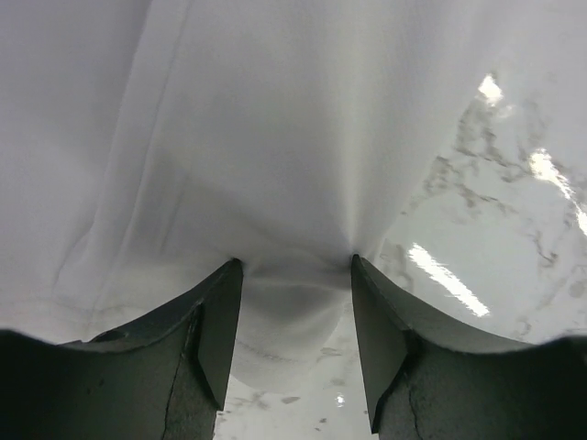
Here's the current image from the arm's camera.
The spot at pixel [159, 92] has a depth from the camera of 11.2 centimeters.
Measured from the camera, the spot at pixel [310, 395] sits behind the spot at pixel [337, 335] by 2.8 centimeters.
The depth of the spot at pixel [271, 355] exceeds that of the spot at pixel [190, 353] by 9.7 centimeters.
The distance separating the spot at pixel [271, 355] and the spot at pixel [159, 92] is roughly 12.8 centimeters.
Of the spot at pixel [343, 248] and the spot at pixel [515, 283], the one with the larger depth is the spot at pixel [515, 283].
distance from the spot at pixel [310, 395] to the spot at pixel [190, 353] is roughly 15.2 centimeters
